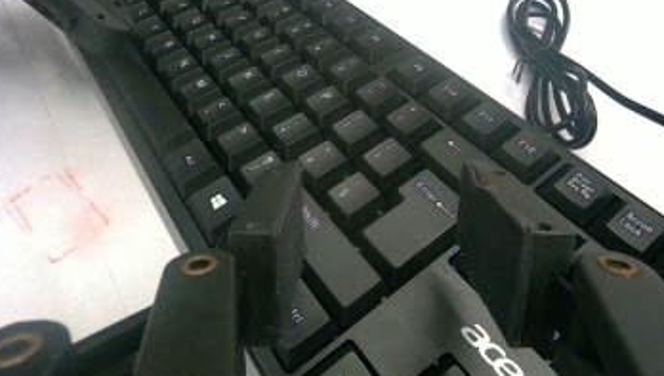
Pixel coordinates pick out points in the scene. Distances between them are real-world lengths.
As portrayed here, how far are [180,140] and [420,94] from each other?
98 millimetres

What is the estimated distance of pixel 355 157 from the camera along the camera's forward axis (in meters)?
0.153

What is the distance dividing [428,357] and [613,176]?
0.112m

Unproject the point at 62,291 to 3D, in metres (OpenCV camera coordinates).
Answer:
(-0.095, 0.036, 0.149)

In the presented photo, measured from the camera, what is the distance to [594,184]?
0.438ft

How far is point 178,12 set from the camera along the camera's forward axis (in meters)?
0.217

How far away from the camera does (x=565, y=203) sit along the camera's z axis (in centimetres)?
13.3

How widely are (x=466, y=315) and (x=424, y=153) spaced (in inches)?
2.27

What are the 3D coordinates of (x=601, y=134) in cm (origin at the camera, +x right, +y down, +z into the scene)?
(11.7, -2.3, 17.5)

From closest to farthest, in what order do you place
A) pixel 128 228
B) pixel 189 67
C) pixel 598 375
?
1. pixel 598 375
2. pixel 128 228
3. pixel 189 67

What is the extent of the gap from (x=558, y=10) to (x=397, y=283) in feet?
0.637

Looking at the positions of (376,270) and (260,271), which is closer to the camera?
(260,271)

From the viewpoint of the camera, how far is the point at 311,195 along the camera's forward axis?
146mm

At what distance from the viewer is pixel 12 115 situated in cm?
20.7

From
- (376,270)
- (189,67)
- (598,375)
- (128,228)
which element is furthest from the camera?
(189,67)

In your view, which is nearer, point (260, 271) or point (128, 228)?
point (260, 271)

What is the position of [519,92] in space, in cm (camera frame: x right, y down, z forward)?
(9.1, -4.6, 19.5)

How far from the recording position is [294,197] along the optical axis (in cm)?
8.7

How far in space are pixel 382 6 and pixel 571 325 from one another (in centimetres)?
22.1

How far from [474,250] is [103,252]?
134 millimetres

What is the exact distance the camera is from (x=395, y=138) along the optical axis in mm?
156

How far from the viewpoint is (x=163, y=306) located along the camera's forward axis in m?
0.061
